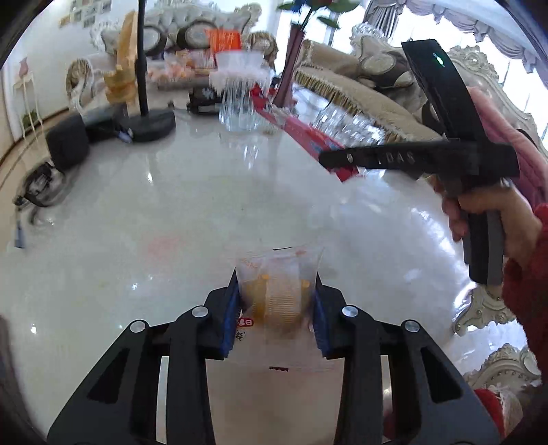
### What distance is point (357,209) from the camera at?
Roughly 9.3 inches.

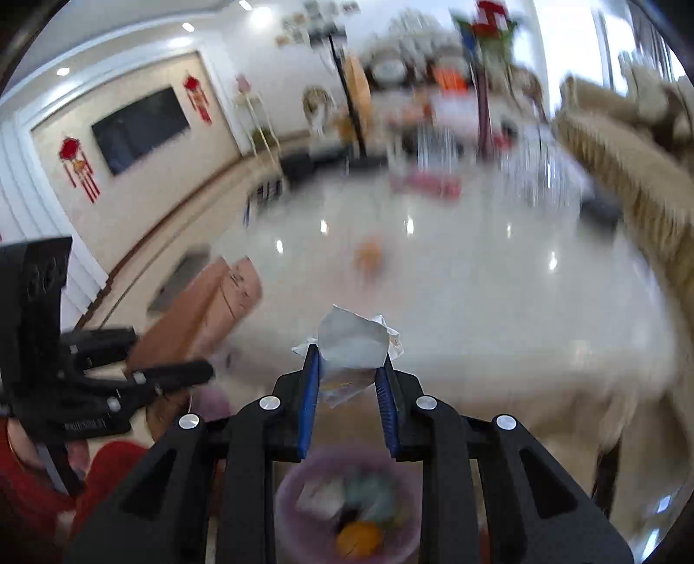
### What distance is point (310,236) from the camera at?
Roughly 15.4 inches.

